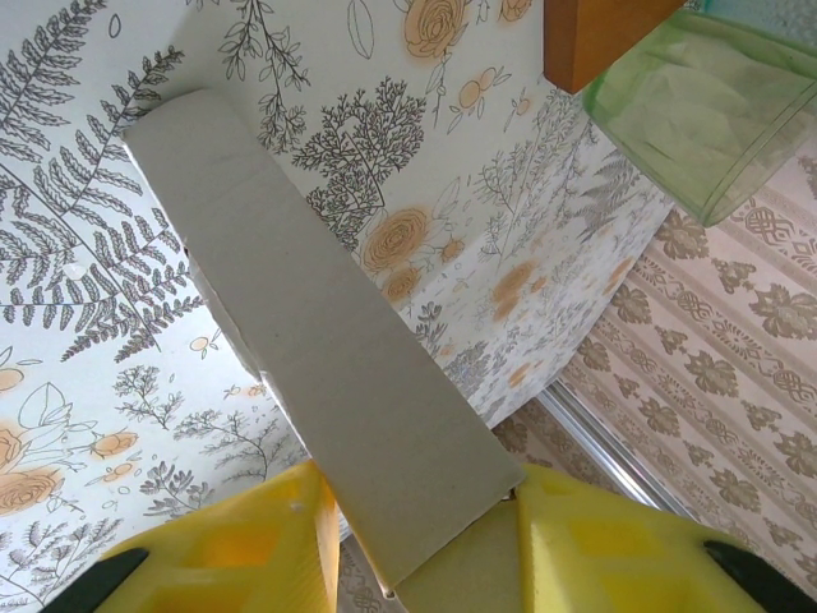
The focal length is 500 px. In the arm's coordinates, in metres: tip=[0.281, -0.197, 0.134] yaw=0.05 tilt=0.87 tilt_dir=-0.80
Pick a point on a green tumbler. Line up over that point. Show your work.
Green tumbler: at (707, 102)
Going straight down, the gripper lands at: (158, 144)
Offset right in the picture ~ 0.199 m
Offset up in the picture ~ -0.044 m, ignoring height (the point only appears above the landing spot because of the viewpoint)
Picture right, in the arm's axes = (cos(yaw), sin(yaw)) = (cos(0.05), sin(0.05)) = (0.999, 0.050)
Picture up, in the arm's axes = (-sin(yaw), cos(yaw)) = (-0.050, 0.999)
Move = offset right * picture right + offset up * picture up = 0.199 * (0.999, 0.050) + (-0.044) * (-0.050, 0.999) = (0.201, -0.034) m
Target = tip + move = (0.281, -0.197) + (0.201, -0.034) = (0.482, -0.231) m
Length of the move = sqrt(0.201**2 + (-0.034)**2) = 0.204 m
Lined up before moving (within 0.02 m)? 0.204 >= 0.02, so no
